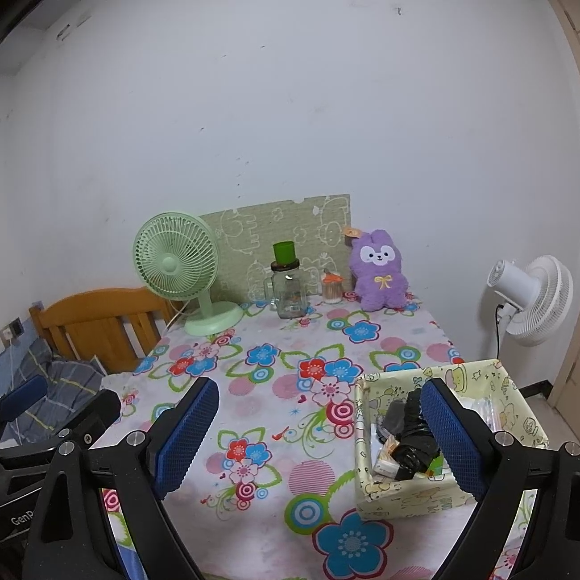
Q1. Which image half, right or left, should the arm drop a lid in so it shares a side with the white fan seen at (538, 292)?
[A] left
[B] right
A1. B

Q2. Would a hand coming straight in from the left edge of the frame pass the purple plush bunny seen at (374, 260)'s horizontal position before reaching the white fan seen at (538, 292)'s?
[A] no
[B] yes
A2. B

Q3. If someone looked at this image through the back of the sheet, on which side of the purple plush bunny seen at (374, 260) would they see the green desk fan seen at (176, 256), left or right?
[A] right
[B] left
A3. A

